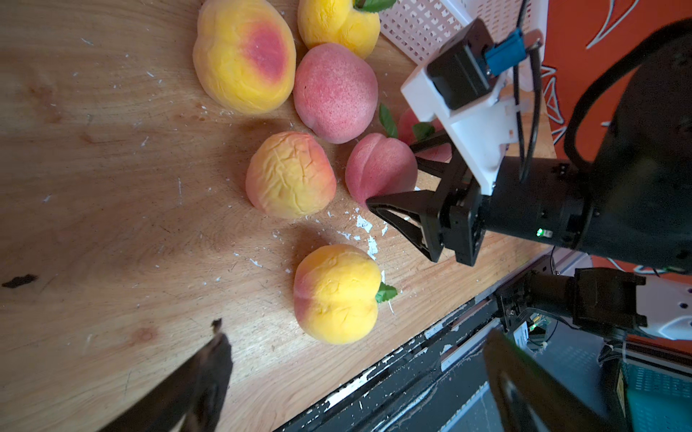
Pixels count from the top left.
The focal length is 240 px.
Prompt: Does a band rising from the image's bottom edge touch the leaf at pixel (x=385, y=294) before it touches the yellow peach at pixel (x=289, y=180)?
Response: yes

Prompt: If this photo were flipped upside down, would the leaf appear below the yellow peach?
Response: no

